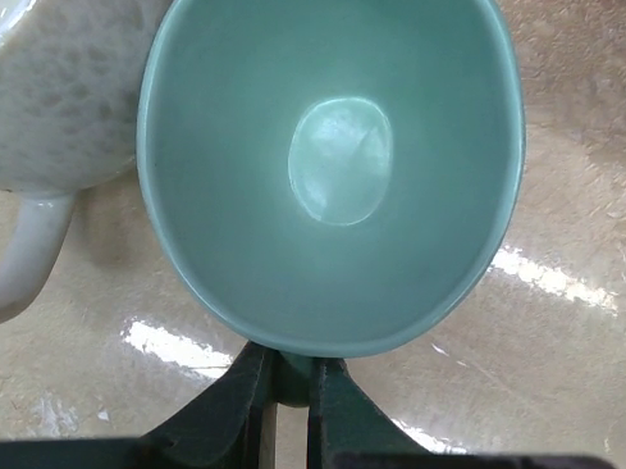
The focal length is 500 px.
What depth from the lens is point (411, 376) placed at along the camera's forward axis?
0.558ft

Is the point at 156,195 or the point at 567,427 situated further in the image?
the point at 567,427

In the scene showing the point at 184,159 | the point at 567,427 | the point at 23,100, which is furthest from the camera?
the point at 567,427

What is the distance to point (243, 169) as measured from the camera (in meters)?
0.145

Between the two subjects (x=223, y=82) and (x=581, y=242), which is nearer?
(x=223, y=82)

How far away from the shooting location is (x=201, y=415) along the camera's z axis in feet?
0.280

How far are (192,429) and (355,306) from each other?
0.055 meters

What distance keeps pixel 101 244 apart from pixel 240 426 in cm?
11.6

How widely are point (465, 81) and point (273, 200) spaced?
0.064 meters

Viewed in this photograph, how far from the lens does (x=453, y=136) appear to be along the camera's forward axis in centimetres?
12.5

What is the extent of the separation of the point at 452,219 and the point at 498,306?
0.064 m

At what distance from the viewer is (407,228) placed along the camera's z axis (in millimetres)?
135

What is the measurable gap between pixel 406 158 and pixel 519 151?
0.141 feet

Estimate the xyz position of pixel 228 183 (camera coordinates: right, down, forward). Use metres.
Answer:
(-0.023, -0.014, 0.139)

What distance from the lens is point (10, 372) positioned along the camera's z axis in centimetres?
17.5

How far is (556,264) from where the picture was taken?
0.555 feet

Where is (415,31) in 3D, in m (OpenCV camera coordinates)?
(0.025, -0.049, 0.123)

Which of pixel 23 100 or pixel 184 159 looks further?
pixel 184 159

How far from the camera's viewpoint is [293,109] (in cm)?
15.5

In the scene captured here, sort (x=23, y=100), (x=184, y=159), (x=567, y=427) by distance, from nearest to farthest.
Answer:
(x=23, y=100), (x=184, y=159), (x=567, y=427)

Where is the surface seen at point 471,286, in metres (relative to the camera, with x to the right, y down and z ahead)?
(0.034, 0.011, 0.107)

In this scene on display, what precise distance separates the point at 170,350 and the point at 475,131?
0.123 m

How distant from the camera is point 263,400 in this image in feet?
0.323
